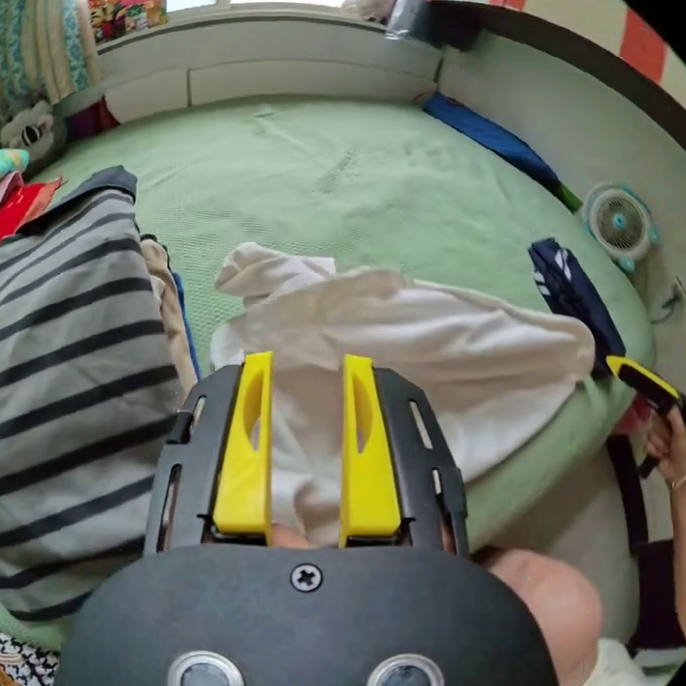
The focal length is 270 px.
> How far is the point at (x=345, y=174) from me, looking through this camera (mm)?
approx. 600 mm
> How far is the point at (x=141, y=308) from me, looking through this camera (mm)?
approx. 184 mm
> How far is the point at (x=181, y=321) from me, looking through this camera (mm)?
approx. 275 mm
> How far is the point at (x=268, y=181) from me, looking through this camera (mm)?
approx. 536 mm
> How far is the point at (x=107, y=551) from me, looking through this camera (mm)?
approx. 109 mm
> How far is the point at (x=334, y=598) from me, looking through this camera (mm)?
approx. 38 mm
